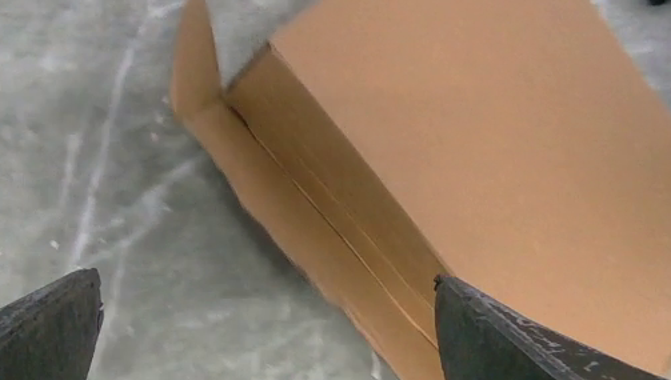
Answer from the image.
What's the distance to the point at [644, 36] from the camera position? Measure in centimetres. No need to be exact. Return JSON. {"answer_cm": 46}
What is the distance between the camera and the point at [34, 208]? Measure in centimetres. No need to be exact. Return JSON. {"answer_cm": 24}
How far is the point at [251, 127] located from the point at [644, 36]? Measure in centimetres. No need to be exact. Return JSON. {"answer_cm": 34}
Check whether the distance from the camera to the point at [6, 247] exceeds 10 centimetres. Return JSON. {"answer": true}
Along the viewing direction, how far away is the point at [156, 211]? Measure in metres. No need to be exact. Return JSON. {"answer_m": 0.26}
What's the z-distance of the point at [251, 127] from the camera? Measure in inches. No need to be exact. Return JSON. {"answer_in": 11}
